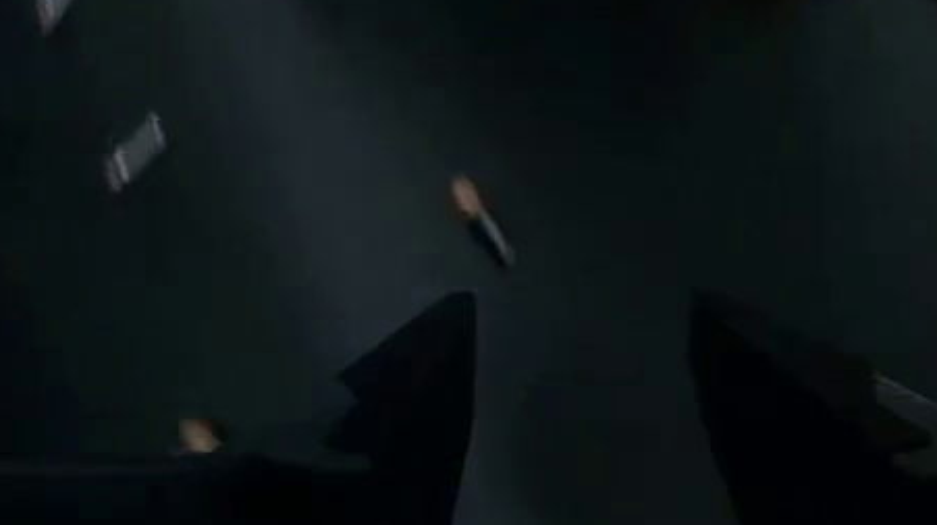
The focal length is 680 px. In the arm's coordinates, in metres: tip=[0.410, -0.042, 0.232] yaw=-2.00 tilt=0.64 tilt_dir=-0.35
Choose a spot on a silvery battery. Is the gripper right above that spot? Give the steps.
Silvery battery: at (134, 154)
Going straight down, the gripper lands at: (566, 361)
Offset right in the image ≈ -0.241 m
Offset up in the image ≈ 0.114 m
Image right, in the arm's axes = (cos(yaw), sin(yaw)) = (cos(-2.00), sin(-2.00)) = (-0.416, -0.909)
Image up, in the arm's axes = (-sin(yaw), cos(yaw)) = (0.909, -0.416)
Move = offset right · image right + offset up · image up = -0.241 · (-0.416, -0.909) + 0.114 · (0.909, -0.416) = (0.204, 0.172) m
Goal = tip + move = (0.410, -0.042) + (0.204, 0.172) = (0.614, 0.130) m
Distance to move = √(0.204² + 0.172²) = 0.267 m
Lined up (within 0.02 m)? 0.267 ≥ 0.02, so no
